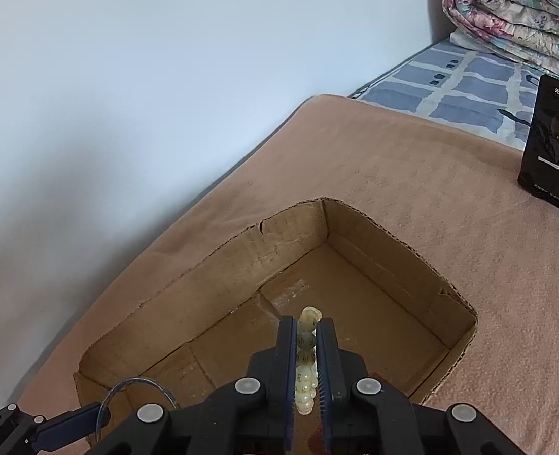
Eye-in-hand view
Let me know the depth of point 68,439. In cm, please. 12cm from the camera.
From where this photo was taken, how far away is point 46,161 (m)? Close to 0.24m.
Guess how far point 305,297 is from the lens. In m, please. Around 0.26m.
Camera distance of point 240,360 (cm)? About 23cm from the camera.
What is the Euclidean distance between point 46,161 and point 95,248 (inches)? 5in or so.
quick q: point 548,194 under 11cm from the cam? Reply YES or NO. NO.
